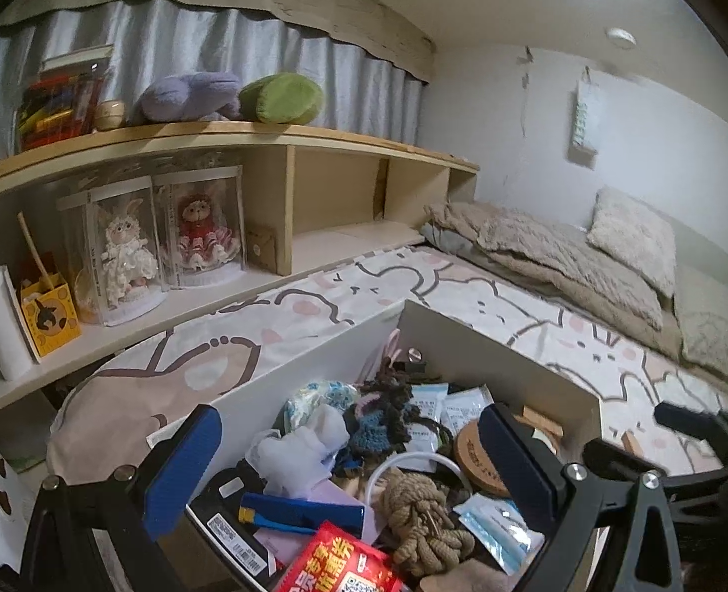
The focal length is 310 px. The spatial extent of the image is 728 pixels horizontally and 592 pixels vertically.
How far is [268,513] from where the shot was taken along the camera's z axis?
0.505ft

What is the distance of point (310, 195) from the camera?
88.0 cm

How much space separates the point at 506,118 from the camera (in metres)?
1.079

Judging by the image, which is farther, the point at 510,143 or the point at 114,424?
the point at 510,143

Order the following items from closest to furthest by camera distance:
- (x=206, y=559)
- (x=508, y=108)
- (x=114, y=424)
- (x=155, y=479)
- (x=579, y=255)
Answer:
(x=155, y=479), (x=206, y=559), (x=114, y=424), (x=579, y=255), (x=508, y=108)

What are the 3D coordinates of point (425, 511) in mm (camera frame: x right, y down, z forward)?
(39, 127, 148)

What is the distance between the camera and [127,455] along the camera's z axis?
0.205 meters

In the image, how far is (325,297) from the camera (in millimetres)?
552

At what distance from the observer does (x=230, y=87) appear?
296 millimetres

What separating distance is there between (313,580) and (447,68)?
1.674 m

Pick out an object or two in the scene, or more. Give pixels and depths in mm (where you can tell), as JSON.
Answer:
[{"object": "rope knot", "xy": [421, 521]}, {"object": "wooden shelf", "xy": [330, 139], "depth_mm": 534}]

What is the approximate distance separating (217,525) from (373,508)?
107 millimetres

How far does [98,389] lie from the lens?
25.7 centimetres

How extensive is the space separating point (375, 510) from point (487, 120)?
145.1 cm

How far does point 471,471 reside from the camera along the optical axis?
19.1 cm

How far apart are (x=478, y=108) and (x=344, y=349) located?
1.357 meters

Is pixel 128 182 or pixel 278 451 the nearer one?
pixel 278 451

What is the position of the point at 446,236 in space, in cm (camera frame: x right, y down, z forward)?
(26.4, -19.3, 95.2)
